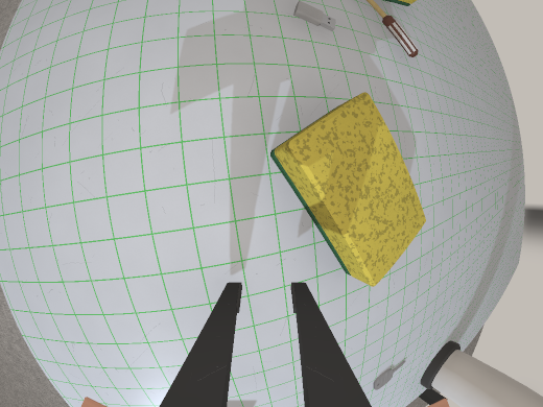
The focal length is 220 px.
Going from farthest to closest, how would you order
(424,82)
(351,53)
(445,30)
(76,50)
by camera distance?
(445,30)
(424,82)
(351,53)
(76,50)

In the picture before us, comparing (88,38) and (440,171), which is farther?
(440,171)

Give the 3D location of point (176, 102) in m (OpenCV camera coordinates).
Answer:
(-0.051, -0.055, 0.106)

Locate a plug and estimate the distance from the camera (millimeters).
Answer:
(313,16), 121 millimeters

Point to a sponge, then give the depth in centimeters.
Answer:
(354, 187), 10.8 centimeters

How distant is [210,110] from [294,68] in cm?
6.3

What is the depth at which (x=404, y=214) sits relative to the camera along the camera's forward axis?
123mm

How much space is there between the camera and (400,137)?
15.9 cm

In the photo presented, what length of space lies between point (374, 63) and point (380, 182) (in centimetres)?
11.3

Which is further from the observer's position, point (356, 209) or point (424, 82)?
point (424, 82)

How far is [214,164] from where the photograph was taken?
4.54 inches

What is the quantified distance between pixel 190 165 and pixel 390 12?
0.26m

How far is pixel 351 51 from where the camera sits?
14.1 cm

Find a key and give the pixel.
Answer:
(385, 377)

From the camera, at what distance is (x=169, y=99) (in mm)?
105

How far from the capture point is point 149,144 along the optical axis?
103mm

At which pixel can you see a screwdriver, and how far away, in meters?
(385, 20), 0.145 meters

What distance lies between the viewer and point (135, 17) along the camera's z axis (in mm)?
90

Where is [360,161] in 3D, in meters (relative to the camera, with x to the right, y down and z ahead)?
(0.047, -0.021, 0.109)

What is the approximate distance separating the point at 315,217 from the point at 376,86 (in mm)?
119

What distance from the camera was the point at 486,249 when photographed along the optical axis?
0.832ft
